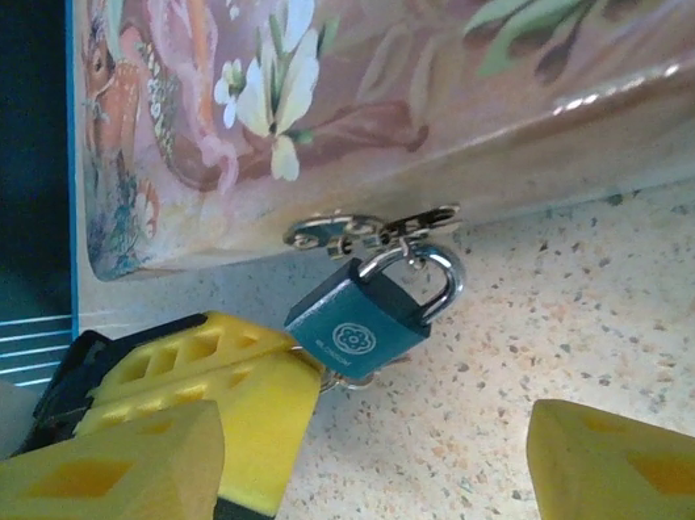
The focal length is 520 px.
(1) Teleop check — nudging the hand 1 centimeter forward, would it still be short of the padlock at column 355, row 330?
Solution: yep
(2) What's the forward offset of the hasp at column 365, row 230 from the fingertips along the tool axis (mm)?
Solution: about 21 millimeters
